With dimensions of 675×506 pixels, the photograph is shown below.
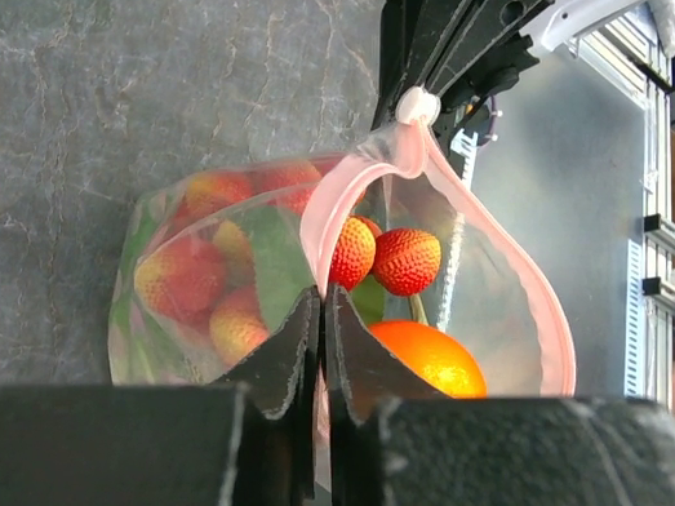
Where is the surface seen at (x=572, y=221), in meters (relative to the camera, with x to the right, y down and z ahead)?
(0.343, -0.047, 0.741)

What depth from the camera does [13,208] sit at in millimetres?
376

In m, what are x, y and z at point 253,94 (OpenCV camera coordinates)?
(-0.085, -0.160, 0.504)

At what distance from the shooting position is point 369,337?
0.353ft

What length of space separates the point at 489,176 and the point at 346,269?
1.569 ft

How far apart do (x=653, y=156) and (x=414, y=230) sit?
2.818 feet

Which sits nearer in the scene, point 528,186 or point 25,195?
point 25,195

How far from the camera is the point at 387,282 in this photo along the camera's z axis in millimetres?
262

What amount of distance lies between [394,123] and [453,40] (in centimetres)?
4.0

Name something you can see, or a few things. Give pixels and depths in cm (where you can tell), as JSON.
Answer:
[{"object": "pink zipper strip", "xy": [347, 182]}, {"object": "orange", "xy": [431, 356], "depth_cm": 22.2}]

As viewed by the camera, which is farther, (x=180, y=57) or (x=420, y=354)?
(x=180, y=57)

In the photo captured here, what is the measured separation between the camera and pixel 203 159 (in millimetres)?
463

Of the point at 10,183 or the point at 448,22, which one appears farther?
the point at 10,183

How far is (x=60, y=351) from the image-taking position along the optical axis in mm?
375

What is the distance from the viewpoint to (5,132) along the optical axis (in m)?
0.382

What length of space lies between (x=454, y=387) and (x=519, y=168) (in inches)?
21.80

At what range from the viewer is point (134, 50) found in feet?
1.471

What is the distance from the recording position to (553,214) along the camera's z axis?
72.0 centimetres
